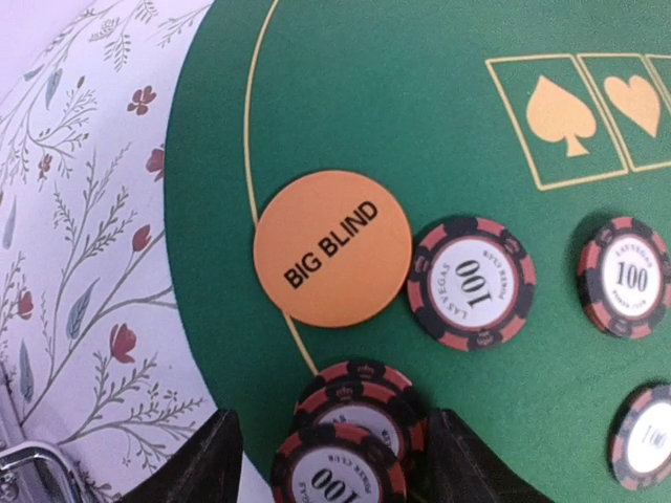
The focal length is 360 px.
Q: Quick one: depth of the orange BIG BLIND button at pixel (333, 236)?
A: roughly 10.8 cm
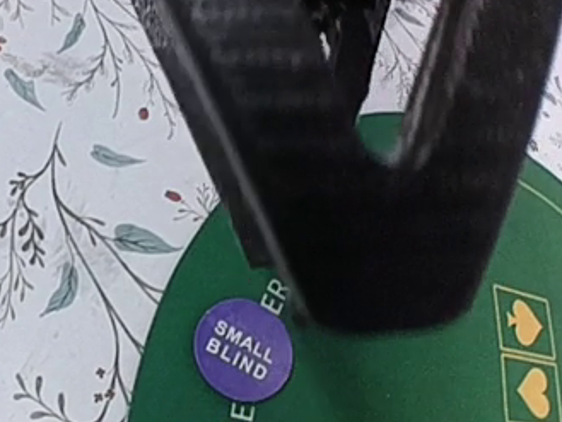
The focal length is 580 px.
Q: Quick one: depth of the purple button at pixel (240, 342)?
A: roughly 25.1 cm
